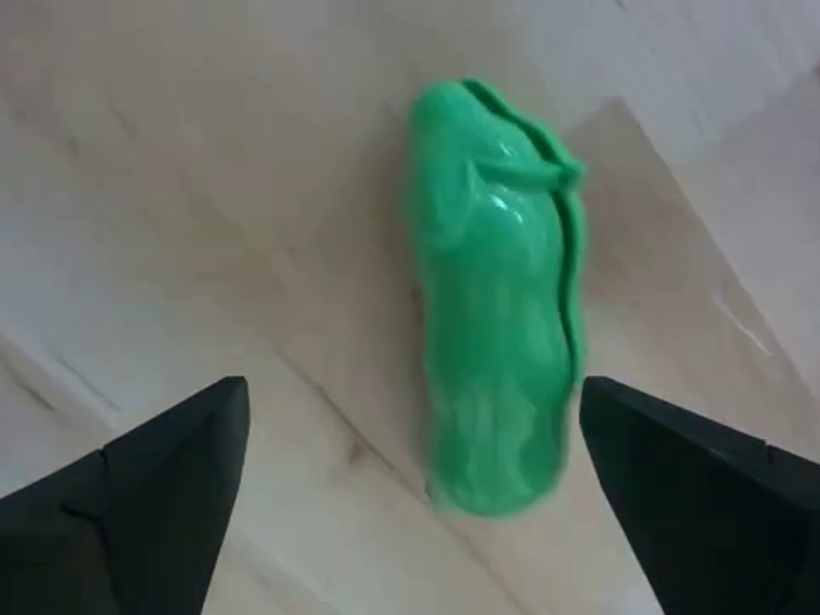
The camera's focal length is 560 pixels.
**Question:** I want to know how far the green veggie is from the camera.
**Answer:** 9.4 cm

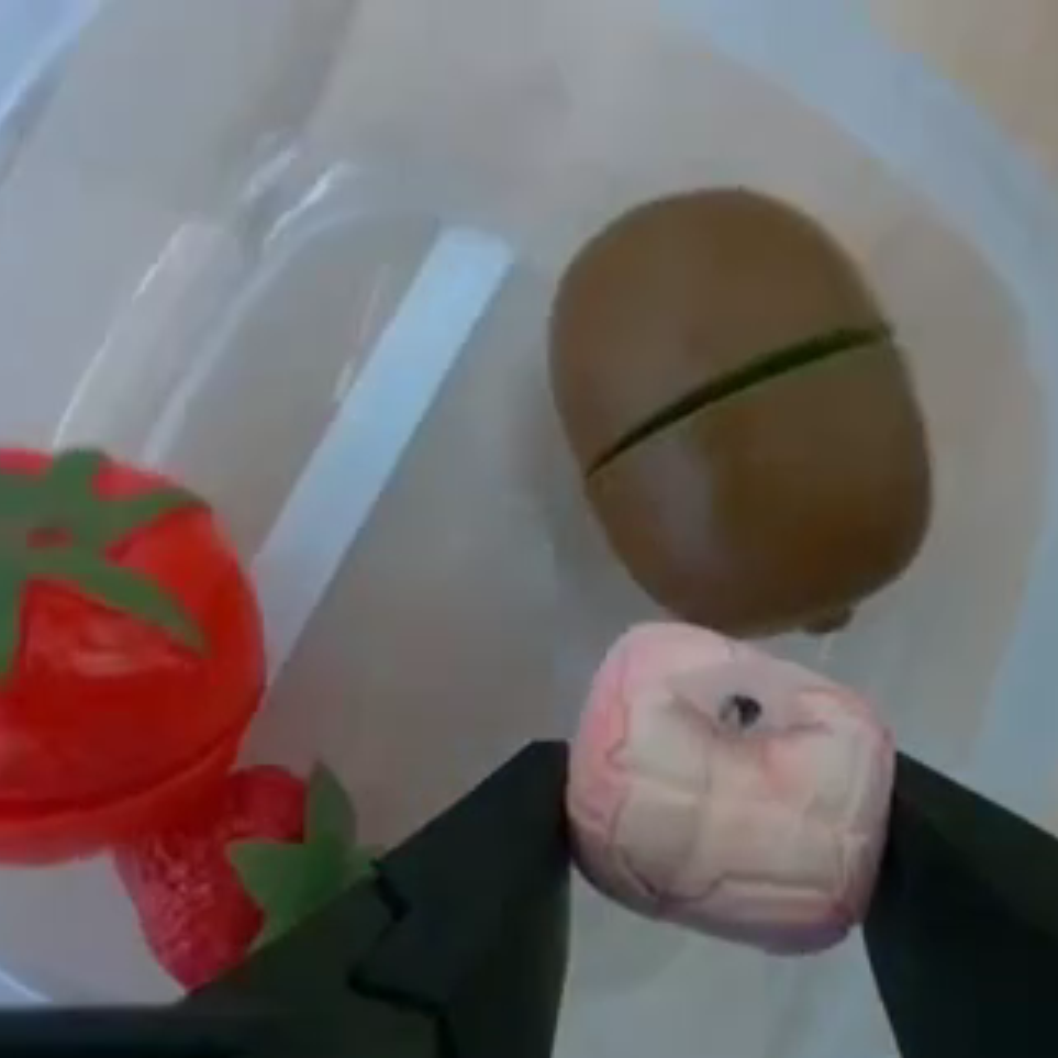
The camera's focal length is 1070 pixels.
**Question:** I want to know how far the small strawberry is from the camera.
**Answer:** 15.7 cm

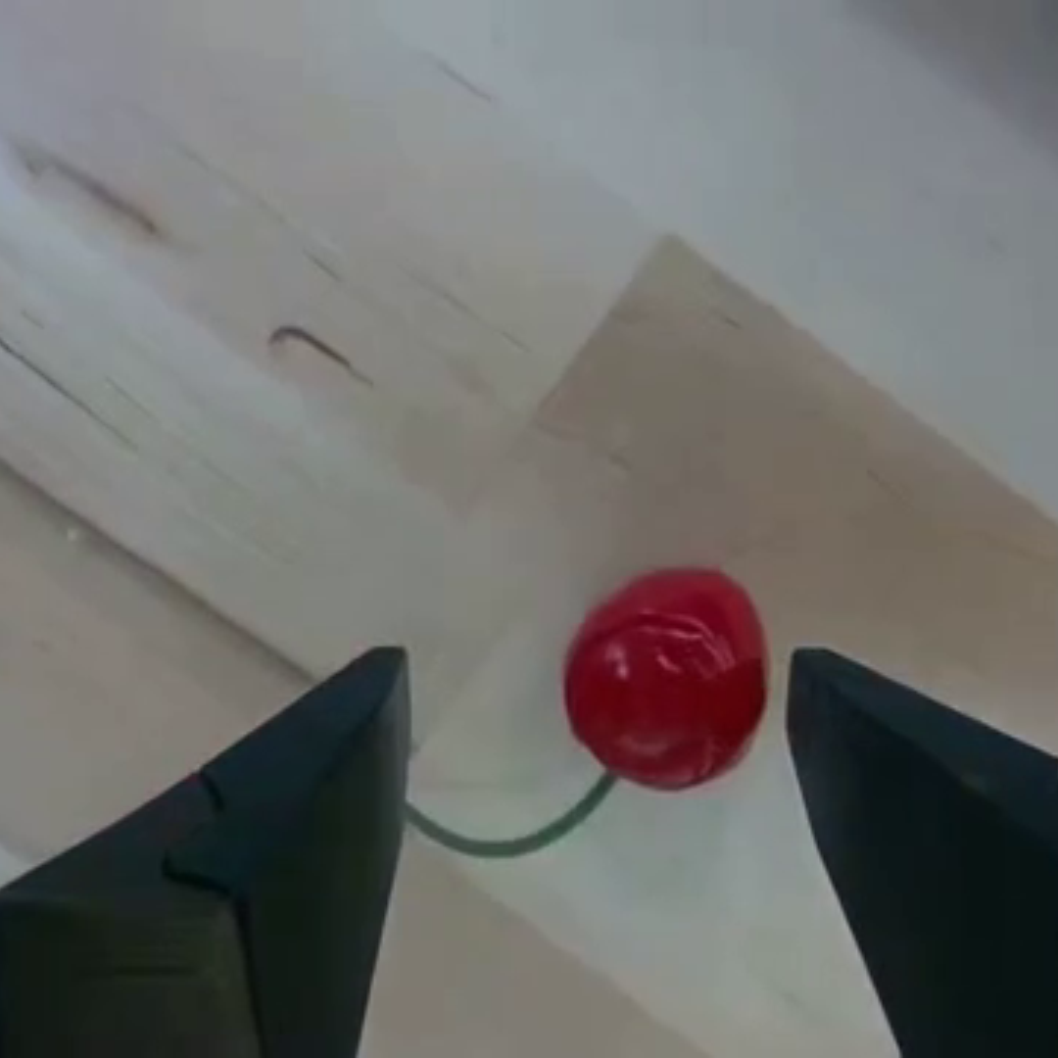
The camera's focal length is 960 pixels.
**Question:** I want to know how far the red berry is from the camera.
**Answer:** 10.8 cm

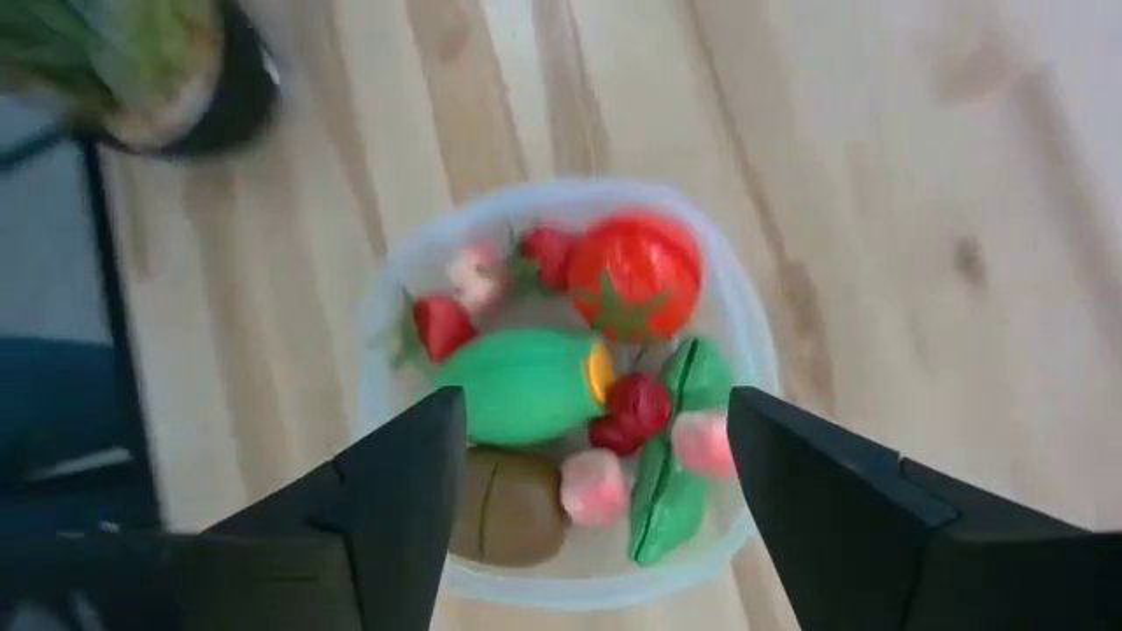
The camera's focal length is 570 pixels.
**Question:** I want to know how far the red tomato is from the camera.
**Answer:** 21.5 cm

